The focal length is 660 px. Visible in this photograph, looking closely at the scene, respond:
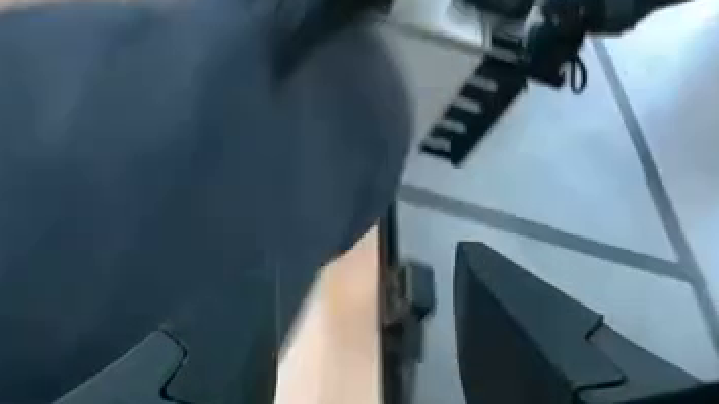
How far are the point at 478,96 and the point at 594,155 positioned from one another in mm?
1950

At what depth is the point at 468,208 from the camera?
2181 mm

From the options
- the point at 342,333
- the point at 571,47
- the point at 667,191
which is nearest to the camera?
the point at 342,333

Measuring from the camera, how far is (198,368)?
0.230 feet

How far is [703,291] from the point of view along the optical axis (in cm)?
241.9

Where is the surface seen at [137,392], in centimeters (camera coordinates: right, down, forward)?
(-2.2, 1.9, 6.4)

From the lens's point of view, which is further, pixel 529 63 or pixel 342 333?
pixel 529 63

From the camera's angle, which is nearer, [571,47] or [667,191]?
[571,47]

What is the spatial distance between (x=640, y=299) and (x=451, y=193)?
703mm

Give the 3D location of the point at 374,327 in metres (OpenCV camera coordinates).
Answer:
(0.011, 0.109, 0.586)

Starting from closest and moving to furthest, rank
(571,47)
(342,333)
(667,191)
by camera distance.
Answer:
(342,333) < (571,47) < (667,191)

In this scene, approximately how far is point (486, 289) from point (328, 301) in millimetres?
500

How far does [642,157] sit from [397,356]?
8.285 ft

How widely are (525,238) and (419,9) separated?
1.752m

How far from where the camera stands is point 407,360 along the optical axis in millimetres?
561

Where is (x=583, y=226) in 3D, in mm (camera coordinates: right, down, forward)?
(765, 80, 2365)

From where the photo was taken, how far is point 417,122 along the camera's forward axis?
59.2 centimetres

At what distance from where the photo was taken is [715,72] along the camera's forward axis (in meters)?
3.618

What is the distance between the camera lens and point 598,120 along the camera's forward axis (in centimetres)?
284.9

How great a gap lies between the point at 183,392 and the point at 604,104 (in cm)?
311.5

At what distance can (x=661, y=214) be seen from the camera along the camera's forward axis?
2.604 metres

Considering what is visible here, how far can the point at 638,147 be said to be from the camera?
9.345 feet
